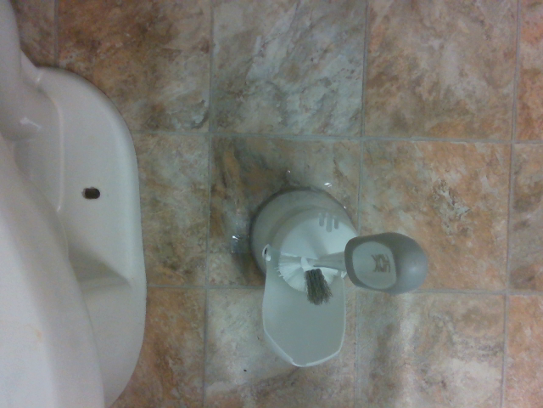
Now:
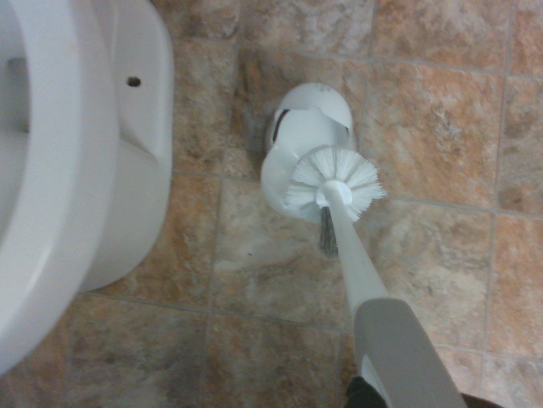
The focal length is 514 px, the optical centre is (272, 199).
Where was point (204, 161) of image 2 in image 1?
[184, 272]
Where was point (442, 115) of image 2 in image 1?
[446, 193]
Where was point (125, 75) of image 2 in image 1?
[81, 186]
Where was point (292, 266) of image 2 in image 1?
[296, 376]
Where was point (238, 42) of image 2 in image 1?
[211, 131]
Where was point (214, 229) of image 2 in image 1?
[205, 346]
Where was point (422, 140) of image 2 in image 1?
[426, 225]
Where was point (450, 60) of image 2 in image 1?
[451, 132]
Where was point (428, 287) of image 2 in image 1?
[441, 382]
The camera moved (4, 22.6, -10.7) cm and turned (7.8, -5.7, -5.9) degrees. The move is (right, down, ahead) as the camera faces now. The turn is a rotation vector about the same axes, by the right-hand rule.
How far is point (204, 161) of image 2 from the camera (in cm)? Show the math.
Same point in image 1: (184, 272)
Lens distortion: small
Corrected for the turn = (184, 272) rotated by (-7.8, 5.7, 5.9) degrees = (223, 337)
Parallax in y = 337 - 161 = 176 px
Pixels from centre = 337 - 199 = 138 px
Depth = (focal length · move down - pixels from centre · move ahead) / parallax = (514 · 22.6 - 138 · (-10.7)) / 176 = (11616.4 - (-1476.6)) / 176 = 13093 / 176 = 74.4 cm
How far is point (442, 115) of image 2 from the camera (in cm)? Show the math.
Same point in image 1: (446, 193)
Lens distortion: small
Corrected for the turn = (446, 193) rotated by (-7.8, 5.7, 5.9) degrees = (503, 286)
Parallax in y = 286 - 115 = 171 px
Pixels from centre = 286 - 199 = 87 px
Depth = (focal length · move down - pixels from centre · move ahead) / parallax = (514 · 22.6 - 87 · (-10.7)) / 171 = (11616.4 - (-930.9)) / 171 = 12547.3 / 171 = 73.4 cm
